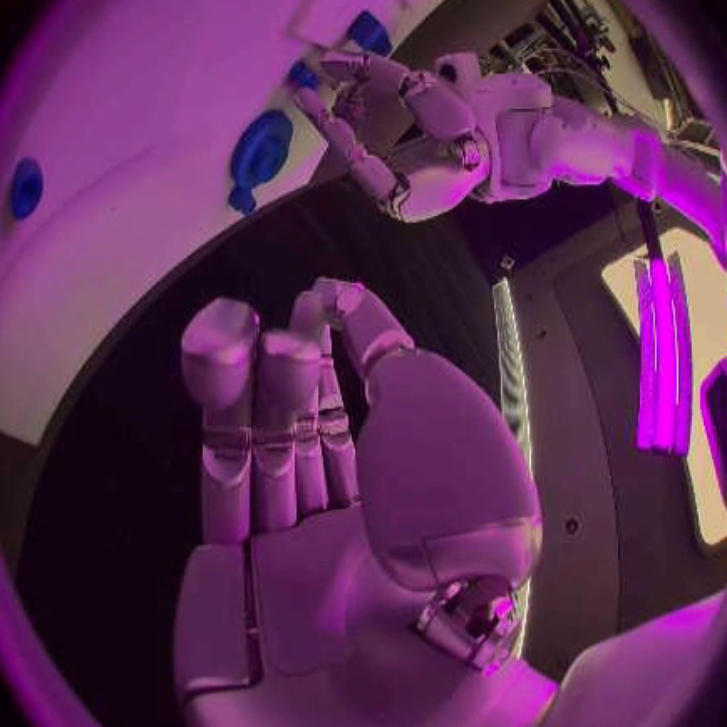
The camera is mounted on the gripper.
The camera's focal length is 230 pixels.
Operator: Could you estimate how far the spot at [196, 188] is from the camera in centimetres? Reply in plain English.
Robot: Its depth is about 11.8 cm.
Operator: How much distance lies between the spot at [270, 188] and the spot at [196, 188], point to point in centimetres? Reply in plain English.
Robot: The distance is about 11.8 cm.
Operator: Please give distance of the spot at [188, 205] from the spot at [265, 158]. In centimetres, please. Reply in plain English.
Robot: Close to 6.5 cm.
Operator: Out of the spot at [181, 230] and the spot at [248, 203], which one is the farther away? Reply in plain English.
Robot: The spot at [248, 203] is the more distant one.
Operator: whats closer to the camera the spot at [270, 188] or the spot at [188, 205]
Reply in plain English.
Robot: The closer one is the spot at [188, 205].
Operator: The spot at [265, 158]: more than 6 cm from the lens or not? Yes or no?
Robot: Yes
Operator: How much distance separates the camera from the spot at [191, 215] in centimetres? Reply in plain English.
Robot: Roughly 13.2 cm from the viewpoint.
